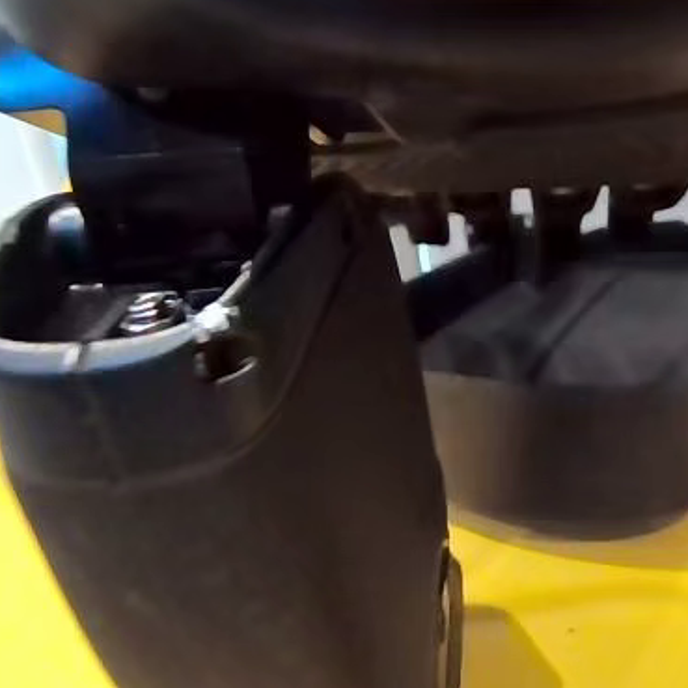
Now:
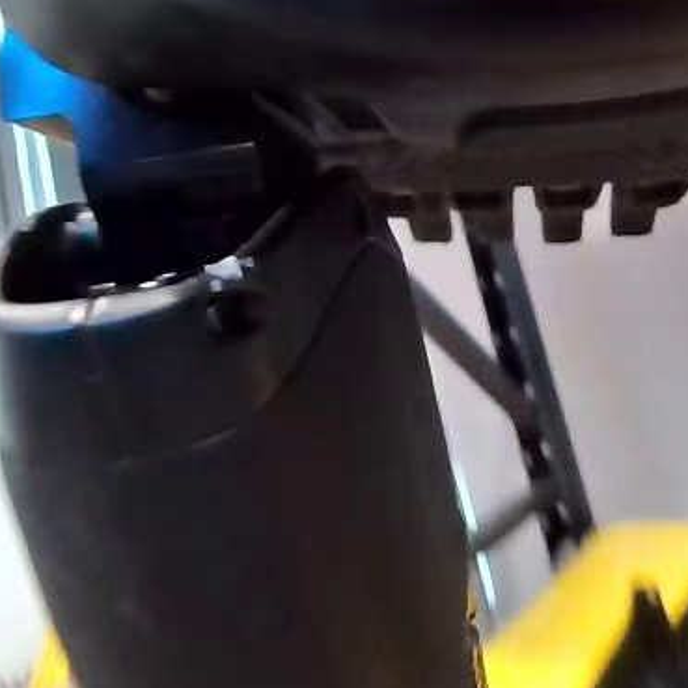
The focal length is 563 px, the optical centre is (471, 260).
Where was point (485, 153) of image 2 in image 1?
on the gripper
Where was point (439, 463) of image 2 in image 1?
on the gripper
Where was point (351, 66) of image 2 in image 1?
on the gripper
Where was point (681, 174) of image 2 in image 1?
on the gripper
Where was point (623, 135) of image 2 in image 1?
on the gripper
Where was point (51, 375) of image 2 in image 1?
on the gripper
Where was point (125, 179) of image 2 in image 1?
on the gripper
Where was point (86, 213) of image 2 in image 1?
on the gripper
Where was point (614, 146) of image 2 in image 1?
on the gripper
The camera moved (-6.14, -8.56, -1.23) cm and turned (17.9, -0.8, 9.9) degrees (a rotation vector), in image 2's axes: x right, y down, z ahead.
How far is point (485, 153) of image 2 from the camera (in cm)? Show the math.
In image 1: it moves with the camera, so can't triangulate
Estimated depth ≈ 7.3 cm
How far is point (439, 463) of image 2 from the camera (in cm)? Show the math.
In image 1: it moves with the camera, so can't triangulate
Estimated depth ≈ 7.6 cm
